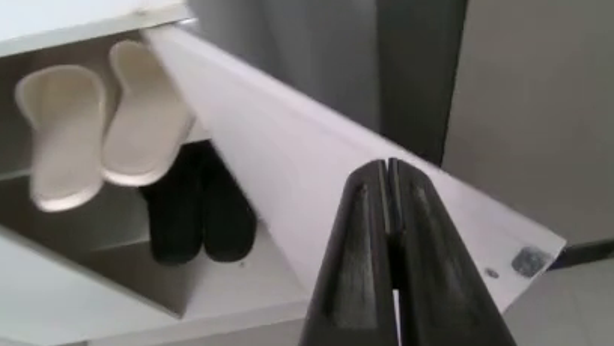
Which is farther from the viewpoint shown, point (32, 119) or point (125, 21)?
point (32, 119)

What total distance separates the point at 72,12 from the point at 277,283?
2.194 ft

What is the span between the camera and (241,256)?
72.6cm

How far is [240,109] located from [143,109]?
259 millimetres

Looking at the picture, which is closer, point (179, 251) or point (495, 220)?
point (495, 220)

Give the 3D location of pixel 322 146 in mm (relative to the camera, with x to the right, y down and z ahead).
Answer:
(9, -15, 284)

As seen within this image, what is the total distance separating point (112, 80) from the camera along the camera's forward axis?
0.586 meters

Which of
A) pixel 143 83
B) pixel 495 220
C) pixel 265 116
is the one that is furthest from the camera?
pixel 143 83

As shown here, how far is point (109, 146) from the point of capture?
1.749 ft

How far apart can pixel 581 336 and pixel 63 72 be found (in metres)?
1.025

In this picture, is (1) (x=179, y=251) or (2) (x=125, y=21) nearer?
(2) (x=125, y=21)

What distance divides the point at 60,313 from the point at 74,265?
206 mm

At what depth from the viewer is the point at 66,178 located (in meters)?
0.534

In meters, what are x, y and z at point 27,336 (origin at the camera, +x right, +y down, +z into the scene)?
(-0.502, 0.296, 0.909)

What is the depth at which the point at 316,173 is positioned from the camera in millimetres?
323

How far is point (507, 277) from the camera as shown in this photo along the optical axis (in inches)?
9.80

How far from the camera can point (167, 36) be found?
317 mm

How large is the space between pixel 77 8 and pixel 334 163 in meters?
0.189

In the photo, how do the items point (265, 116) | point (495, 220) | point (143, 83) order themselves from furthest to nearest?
point (143, 83) → point (265, 116) → point (495, 220)

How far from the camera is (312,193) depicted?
1.172 feet

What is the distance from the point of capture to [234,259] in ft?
2.378

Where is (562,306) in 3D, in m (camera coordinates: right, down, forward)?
(0.540, 0.282, 0.979)

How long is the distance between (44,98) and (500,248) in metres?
0.533
